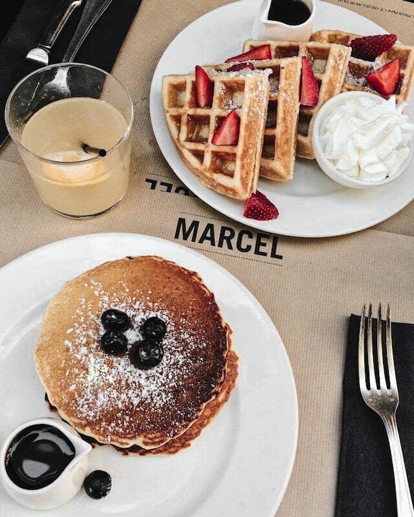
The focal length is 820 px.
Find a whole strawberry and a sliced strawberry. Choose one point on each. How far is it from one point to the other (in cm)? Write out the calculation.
Whole strawberry: at (371, 46), depth ≈ 58.5 cm
Sliced strawberry: at (308, 84), depth ≈ 56.7 cm
Gap in the image plane ≈ 5.7 cm
Depth gap = 58.5 - 56.7 = 1.8 cm
Straight-line distance = √(gap in the image plane² + depth gap²) = √(5.7² + 1.8²) = 6.0 cm
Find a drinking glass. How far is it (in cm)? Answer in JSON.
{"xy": [73, 136], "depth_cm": 53.2}
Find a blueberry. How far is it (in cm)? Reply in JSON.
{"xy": [147, 353], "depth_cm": 46.6}
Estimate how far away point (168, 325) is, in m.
0.486
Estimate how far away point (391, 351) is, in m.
0.508
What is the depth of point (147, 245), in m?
0.523
